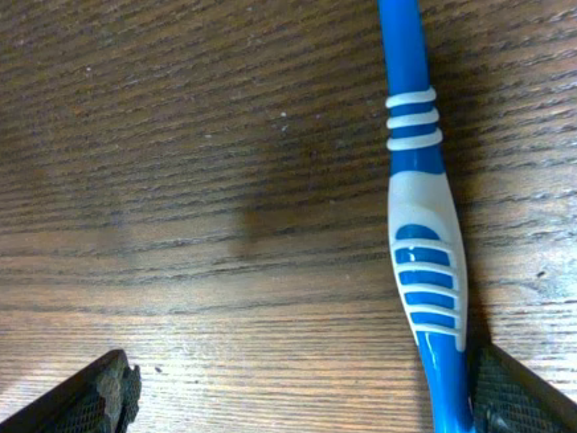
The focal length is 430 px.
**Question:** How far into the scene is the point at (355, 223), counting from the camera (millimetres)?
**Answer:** approximately 92 millimetres

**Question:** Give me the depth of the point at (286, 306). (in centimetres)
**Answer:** approximately 10.7 centimetres

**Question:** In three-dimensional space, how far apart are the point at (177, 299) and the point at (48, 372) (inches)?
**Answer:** approximately 2.9 inches

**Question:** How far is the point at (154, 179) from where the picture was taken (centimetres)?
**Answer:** approximately 10.4 centimetres

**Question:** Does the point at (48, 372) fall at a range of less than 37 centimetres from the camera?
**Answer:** yep

